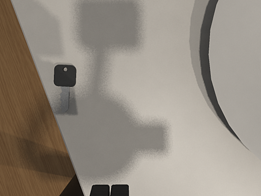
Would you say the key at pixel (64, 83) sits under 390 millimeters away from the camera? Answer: Yes
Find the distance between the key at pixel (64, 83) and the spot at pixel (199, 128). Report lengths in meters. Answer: 0.123 meters
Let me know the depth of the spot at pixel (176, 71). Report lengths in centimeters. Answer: Roughly 17.7 centimeters.
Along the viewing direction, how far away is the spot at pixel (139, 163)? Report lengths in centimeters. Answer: About 18.2 centimeters.
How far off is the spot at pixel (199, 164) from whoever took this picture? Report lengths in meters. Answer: Close to 0.180 meters.
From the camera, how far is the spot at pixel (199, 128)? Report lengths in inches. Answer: 7.0 inches or so.
